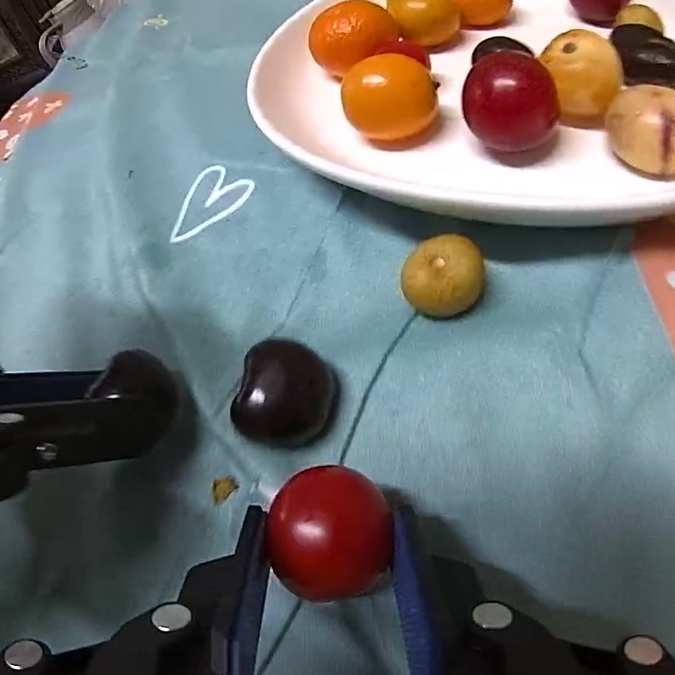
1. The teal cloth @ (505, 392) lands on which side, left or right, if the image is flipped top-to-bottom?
right
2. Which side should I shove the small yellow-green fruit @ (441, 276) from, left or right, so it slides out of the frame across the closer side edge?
left
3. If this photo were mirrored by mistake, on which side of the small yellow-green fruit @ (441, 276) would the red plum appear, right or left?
right
